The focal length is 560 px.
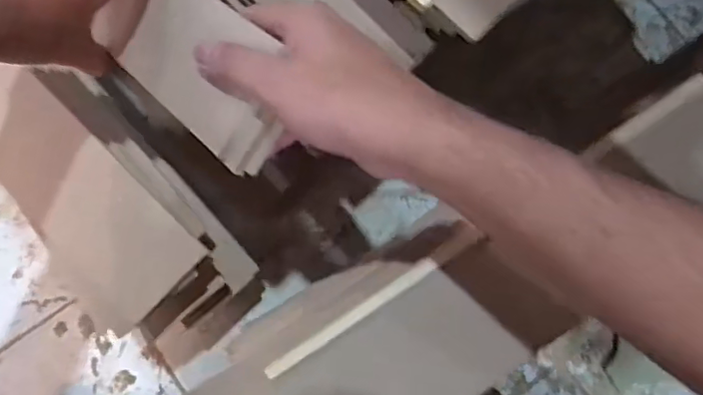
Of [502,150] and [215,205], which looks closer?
[502,150]

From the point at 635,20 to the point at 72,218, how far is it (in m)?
0.56

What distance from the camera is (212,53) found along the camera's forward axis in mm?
269

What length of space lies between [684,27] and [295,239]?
43.7 centimetres

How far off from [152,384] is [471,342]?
0.32 m

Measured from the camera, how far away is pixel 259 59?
0.26 m

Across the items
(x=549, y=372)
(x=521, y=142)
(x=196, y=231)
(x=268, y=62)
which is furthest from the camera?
(x=549, y=372)

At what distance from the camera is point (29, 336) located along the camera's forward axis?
491 mm

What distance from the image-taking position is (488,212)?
0.25 metres

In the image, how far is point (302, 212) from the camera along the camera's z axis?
534 millimetres

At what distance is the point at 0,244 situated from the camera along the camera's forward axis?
1.606ft

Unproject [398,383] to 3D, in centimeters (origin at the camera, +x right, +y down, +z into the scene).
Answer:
(2.3, 10.0, 32.4)

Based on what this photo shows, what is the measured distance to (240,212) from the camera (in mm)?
511

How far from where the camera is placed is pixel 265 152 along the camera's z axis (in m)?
0.29

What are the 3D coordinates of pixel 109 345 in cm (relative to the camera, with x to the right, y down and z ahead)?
(-22.4, 13.6, 50.3)

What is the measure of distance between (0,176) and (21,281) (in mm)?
189

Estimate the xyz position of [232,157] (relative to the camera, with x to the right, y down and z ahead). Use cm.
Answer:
(-6.3, -2.1, 28.4)

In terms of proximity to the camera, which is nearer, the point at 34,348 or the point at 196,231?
the point at 196,231

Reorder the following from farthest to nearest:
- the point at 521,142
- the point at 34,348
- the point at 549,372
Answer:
the point at 549,372 → the point at 34,348 → the point at 521,142

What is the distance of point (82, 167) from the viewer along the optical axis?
0.35m

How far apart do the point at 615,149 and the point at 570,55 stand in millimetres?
244
